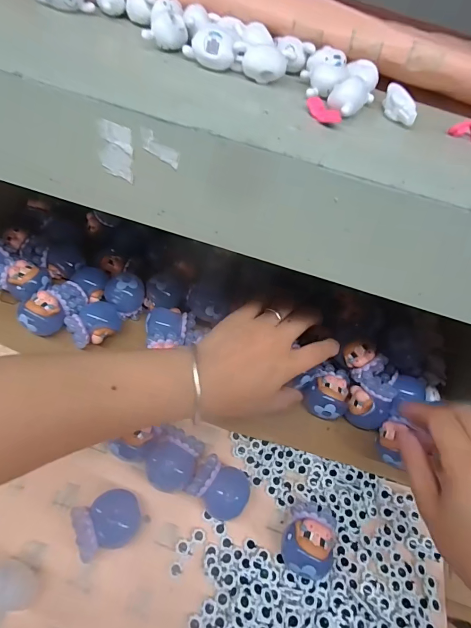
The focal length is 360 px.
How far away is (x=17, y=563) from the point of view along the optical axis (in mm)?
272

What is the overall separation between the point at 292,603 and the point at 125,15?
422 millimetres

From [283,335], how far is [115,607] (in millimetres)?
238

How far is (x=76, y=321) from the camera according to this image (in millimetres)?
349

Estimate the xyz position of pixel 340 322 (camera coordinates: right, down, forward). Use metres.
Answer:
(0.114, 0.009, 0.393)

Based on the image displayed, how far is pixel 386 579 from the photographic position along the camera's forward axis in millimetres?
302

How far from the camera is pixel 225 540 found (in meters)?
0.30

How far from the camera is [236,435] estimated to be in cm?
35.3

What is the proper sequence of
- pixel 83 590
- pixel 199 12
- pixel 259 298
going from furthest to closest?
pixel 259 298 > pixel 83 590 > pixel 199 12

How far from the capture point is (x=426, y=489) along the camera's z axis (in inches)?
9.34

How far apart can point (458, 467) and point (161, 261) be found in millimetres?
336

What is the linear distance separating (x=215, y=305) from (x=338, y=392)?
0.483 ft

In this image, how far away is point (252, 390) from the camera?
0.909 ft

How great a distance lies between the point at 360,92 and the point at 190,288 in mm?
250

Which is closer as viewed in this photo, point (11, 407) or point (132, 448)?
point (11, 407)

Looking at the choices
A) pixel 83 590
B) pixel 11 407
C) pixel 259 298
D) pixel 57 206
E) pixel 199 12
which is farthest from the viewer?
pixel 57 206

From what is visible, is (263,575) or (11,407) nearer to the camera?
(11,407)

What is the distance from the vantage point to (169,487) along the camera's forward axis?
0.999ft

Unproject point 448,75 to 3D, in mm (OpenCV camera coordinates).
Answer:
(117, -130, 199)

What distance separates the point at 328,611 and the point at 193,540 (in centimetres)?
11.4

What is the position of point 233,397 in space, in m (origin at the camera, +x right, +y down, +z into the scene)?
(-0.001, 0.062, 0.272)

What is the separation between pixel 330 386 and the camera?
352 mm

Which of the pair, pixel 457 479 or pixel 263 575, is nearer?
pixel 457 479
